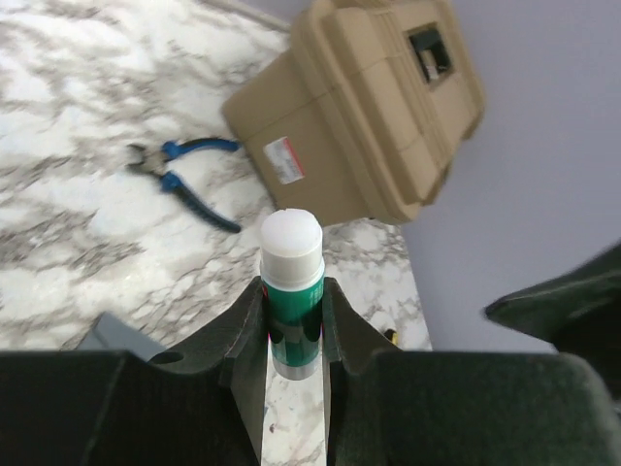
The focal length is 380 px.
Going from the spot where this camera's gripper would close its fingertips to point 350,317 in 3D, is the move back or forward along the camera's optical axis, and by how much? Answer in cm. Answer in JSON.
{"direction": "back", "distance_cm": 5.0}

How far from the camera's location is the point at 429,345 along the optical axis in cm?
79.9

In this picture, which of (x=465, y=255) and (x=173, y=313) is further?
(x=465, y=255)

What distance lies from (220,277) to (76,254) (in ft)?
0.503

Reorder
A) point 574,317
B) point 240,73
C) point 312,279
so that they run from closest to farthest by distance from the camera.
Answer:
1. point 312,279
2. point 574,317
3. point 240,73

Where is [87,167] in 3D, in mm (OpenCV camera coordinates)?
(-215, -67, 359)

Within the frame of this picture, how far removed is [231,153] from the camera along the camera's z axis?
0.499 metres

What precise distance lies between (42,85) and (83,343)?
236 millimetres

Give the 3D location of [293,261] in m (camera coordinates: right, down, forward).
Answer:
(-0.006, 0.007, 0.104)

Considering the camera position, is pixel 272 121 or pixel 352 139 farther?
pixel 272 121

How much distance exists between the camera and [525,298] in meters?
0.170

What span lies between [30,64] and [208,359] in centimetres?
40.1

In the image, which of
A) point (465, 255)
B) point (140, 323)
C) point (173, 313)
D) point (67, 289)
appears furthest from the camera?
point (465, 255)

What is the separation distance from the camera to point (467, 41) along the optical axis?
28.16 inches

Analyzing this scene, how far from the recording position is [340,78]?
374 mm

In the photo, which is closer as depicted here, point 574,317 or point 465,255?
point 574,317

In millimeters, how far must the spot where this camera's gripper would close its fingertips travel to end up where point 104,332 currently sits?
266

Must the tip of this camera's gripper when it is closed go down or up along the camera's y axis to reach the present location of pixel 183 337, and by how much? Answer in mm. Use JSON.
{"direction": "down", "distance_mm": 85}

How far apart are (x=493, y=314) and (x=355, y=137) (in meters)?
0.269

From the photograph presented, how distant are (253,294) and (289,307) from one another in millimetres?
13

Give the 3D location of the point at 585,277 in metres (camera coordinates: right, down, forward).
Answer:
(0.126, 0.018, 0.175)

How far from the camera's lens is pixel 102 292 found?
1.133 ft

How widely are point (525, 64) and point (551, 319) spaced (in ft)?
2.091

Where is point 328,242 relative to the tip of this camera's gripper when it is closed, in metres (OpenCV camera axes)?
(0.030, -0.012, 0.464)

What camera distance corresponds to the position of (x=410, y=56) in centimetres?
44.8

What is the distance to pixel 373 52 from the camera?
380 mm

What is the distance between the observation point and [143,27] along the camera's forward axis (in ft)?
1.436
